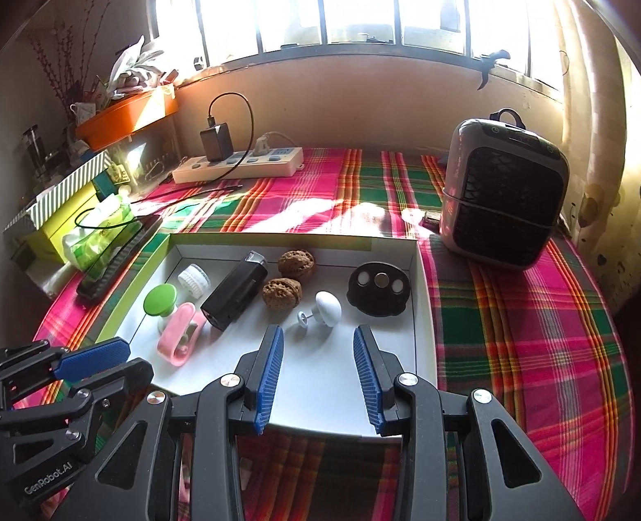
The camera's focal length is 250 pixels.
Operator: The spot at (122,227) vs the spot at (400,427): how much deeper into the scene is the first?
Robot: The difference in camera distance, the spot at (122,227) minus the spot at (400,427), is 237 millimetres.
Operator: The spot at (206,74) vs the spot at (361,366): how much deeper into the scene is the first?
Robot: The difference in camera distance, the spot at (206,74) minus the spot at (361,366), is 325 millimetres.
Operator: The spot at (350,224) vs the spot at (201,371): how much deeper into the scene is the first?
Robot: The difference in camera distance, the spot at (350,224) minus the spot at (201,371), is 115 millimetres.
